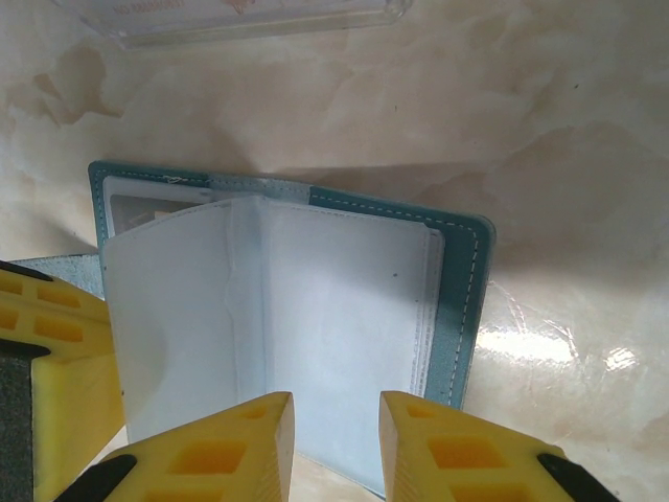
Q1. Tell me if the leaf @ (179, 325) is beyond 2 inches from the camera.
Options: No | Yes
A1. Yes

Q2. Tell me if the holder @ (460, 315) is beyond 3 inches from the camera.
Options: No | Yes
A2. Yes

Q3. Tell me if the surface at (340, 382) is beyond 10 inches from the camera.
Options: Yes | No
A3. No

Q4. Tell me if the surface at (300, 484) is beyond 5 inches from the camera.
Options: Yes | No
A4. Yes

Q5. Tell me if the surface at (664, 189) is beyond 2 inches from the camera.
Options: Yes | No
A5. Yes

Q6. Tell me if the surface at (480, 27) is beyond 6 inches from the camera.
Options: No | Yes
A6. No

